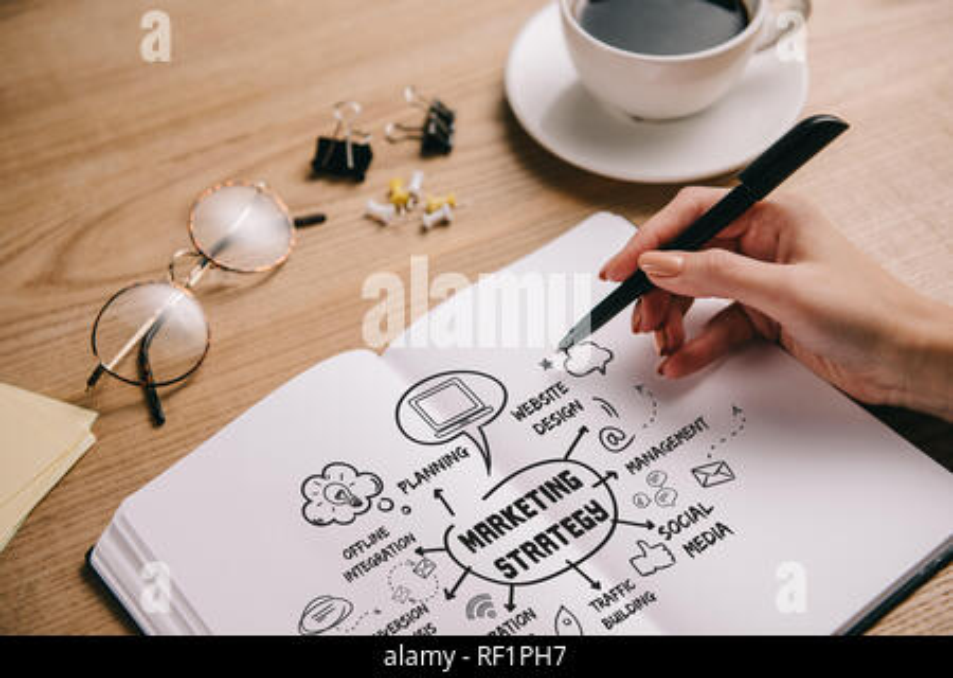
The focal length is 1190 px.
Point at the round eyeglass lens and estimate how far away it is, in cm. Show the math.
Pixel: (151, 333)
Edge pixels: (94, 340), (206, 329)
Size in pixels = √((206 − 94)² + (340 − 329)²) = 113 px
True size ≈ 4.9 cm
Distance = focal length × true size / size in pixels = 1190 × 4.9 / 113 = 51.6 cm
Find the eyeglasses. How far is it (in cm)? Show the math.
Pixel: (172, 308)
Edge pixels: (90, 388), (274, 193)
Size in pixels = √((274 − 90)² + (388 − 193)²) = 268 px
True size ≈ 11.7 cm
Distance = focal length × true size / size in pixels = 1190 × 11.7 / 268 = 52.0 cm
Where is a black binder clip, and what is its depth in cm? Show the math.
Pixel: (344, 147)
Edge pixels: (339, 174), (352, 102)
Size in pixels = √((352 − 339)² + (174 − 102)²) = 73 px
True size ≈ 3.4 cm
Distance = focal length × true size / size in pixels = 1190 × 3.4 / 73 = 55.4 cm
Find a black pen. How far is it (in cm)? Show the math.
Pixel: (721, 212)
Edge pixels: (560, 348), (837, 117)
Size in pixels = √((837 − 560)² + (348 − 117)²) = 361 px
True size ≈ 13.9 cm
Distance = focal length × true size / size in pixels = 1190 × 13.9 / 361 = 45.8 cm
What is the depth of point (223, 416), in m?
0.492
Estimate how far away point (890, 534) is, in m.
0.440
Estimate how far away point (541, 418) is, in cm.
47.9
